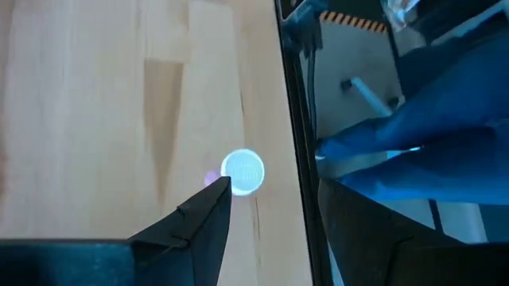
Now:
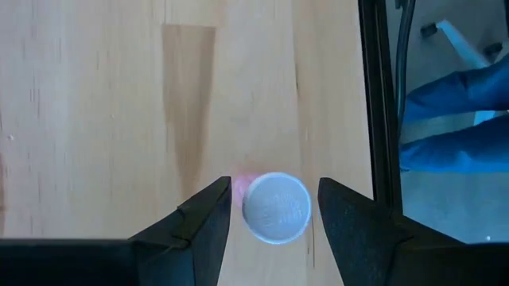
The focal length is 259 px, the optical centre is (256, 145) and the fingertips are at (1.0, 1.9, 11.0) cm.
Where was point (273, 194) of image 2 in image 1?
[239, 163]
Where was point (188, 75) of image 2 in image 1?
[163, 94]
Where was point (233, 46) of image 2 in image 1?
[197, 76]
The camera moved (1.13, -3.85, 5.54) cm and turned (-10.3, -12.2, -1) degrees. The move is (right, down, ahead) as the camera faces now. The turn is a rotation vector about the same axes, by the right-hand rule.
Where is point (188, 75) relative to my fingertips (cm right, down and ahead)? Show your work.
In image 1: (163, 94)
Lens distortion: small
Corrected for the turn = (163, 94) rotated by (10.3, 12.2, 1) degrees = (220, 46)
Disparity in x = 220 − 188 = 32 px
Pixels from centre = 220 − 256 = -36 px
Depth = (focal length × move right − pixels from centre × move ahead) ÷ disparity = (259 × 1.13 − (-36) × 5.54) ÷ 32 = (292.67 − (-199.44)) ÷ 32 = 492.11 ÷ 32 = 15.4 cm
Right of the camera = (x − centre x) × depth ÷ focal length = (188 − 256) × 15.4 ÷ 259 = -4.0 cm
Down from the camera = (y − centre y) × depth ÷ focal length = (75 − 145) × 15.4 ÷ 259 = -4.2 cm
From the fingertips = (right, down, depth) − fingertips = (-4.0, -4.2, 15.4) − (1.0, 1.9, 11.0) = (-5.0, -6.1, 4.4) cm
Between the fingers? no
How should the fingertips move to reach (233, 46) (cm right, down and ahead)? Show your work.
In image 1: (197, 76)
Lens distortion: small
Corrected for the turn = (197, 76) rotated by (10.3, 12.2, 1) degrees = (253, 25)
Disparity in y = 25 − 46 = -21 px
Pixels from centre = 25 − 145 = -120 px
Depth = (focal length × move down − pixels from centre × move ahead) ÷ disparity = (259 × (-3.85) − (-120) × 5.54) ÷ (-21) = (-997.15 − (-664.8)) ÷ (-21) = -332.35 ÷ (-21) = 15.8 cm
Right of the camera = (x − centre x) × depth ÷ focal length = (233 − 256) × 15.8 ÷ 259 = -1.4 cm
Down from the camera = (y − centre y) × depth ÷ focal length = (46 − 145) × 15.8 ÷ 259 = -6.0 cm
From the fingertips = (right, down, depth) − fingertips = (-1.4, -6.0, 15.8) − (1.0, 1.9, 11.0) = (-2.4, -7.9, 4.8) cm
Between the fingers? no
